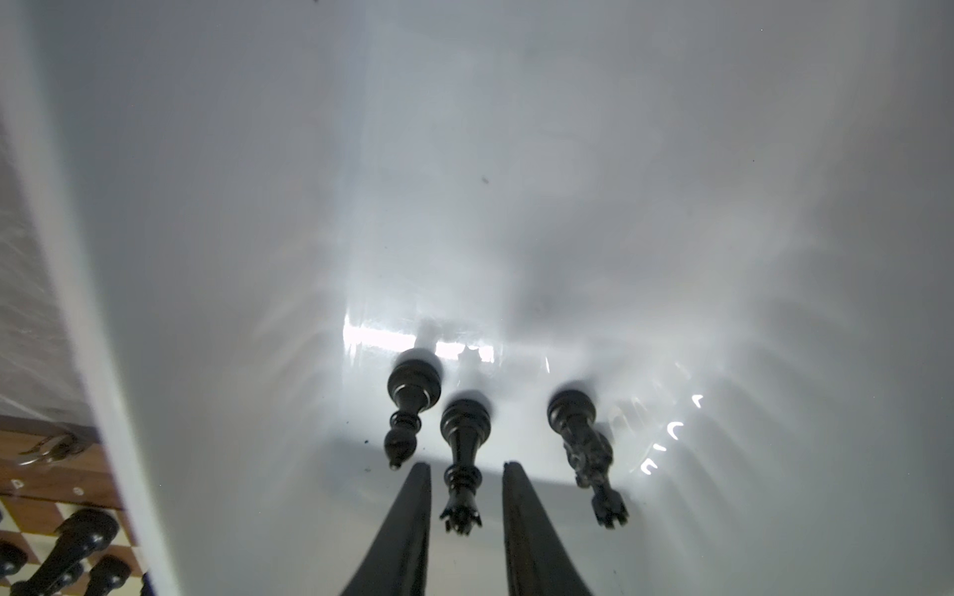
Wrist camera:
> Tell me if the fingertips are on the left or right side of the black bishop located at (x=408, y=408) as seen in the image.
right
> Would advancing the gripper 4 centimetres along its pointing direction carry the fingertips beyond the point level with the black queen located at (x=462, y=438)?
Yes.
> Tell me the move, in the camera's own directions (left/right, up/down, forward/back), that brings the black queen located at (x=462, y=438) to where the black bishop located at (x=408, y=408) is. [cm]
left: 1.9, up: 1.3, back: 0.8
